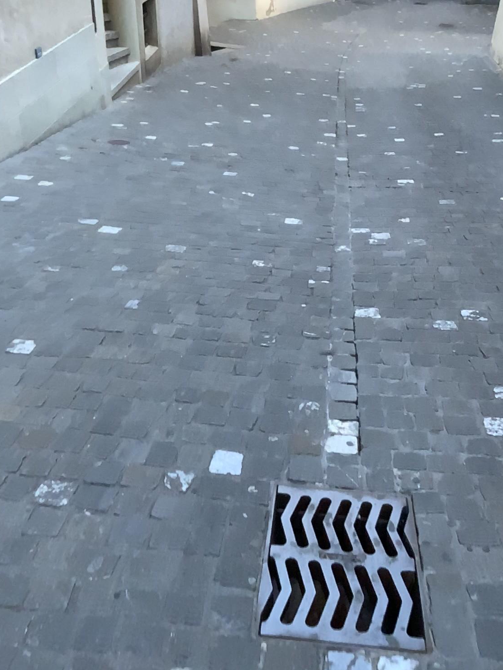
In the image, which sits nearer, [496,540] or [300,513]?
[496,540]

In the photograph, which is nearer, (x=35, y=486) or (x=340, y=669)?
(x=340, y=669)

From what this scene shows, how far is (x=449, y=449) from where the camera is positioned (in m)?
2.20

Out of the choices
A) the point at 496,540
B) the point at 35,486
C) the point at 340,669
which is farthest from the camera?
the point at 35,486

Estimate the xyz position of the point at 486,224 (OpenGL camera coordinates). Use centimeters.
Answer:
(137, 64, -416)

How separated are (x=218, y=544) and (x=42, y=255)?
211 centimetres

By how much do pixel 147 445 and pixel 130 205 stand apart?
2443mm

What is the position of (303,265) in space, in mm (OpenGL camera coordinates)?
(258, 344, -3590)

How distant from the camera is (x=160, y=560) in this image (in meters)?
1.78

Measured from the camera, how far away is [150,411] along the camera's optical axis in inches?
92.2

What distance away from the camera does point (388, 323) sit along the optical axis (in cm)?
301

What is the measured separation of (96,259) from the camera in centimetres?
351

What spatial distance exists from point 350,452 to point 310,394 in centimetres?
34

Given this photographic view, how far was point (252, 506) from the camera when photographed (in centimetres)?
198

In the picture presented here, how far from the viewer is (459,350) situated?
9.09ft

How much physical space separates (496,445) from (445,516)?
375mm

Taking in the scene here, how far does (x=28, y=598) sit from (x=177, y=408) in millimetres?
829

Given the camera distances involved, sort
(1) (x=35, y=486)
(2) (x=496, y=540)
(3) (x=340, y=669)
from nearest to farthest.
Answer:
(3) (x=340, y=669) → (2) (x=496, y=540) → (1) (x=35, y=486)

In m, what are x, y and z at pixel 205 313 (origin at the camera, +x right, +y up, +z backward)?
(-0.19, 0.09, -3.03)

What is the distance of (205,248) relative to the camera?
373cm

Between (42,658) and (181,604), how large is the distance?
31cm

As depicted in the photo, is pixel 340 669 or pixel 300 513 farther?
pixel 300 513

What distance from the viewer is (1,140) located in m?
4.92
